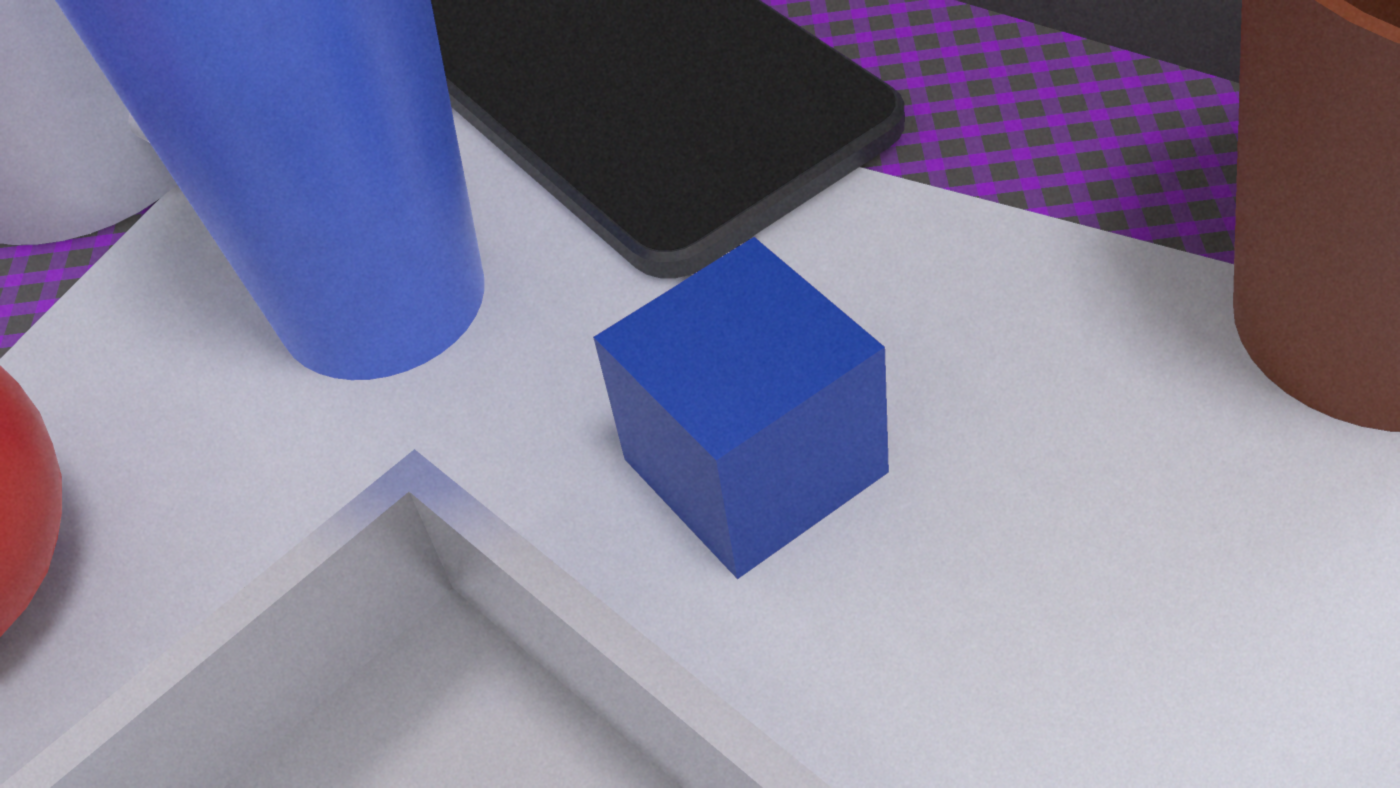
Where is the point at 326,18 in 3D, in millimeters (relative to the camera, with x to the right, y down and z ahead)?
(-61, -61, 244)

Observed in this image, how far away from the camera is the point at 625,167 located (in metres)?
0.34

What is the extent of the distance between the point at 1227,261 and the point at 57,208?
26.1 cm

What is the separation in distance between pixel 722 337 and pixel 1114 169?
11.8 centimetres

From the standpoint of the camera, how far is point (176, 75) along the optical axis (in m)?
0.24

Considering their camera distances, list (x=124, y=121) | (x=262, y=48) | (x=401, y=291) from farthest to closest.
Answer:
(x=124, y=121)
(x=401, y=291)
(x=262, y=48)

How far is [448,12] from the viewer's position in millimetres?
381

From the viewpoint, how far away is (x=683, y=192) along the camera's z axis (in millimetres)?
329

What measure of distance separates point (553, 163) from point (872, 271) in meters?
0.08

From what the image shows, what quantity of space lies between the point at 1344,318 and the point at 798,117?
0.13 meters

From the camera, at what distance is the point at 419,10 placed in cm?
26.5

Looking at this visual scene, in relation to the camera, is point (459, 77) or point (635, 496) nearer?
point (635, 496)

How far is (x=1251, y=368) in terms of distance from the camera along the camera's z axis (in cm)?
29.1

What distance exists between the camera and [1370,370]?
265 mm

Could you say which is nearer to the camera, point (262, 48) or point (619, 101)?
point (262, 48)

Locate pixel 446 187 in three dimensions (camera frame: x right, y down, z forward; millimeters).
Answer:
(-49, -40, 293)

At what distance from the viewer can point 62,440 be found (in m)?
0.32
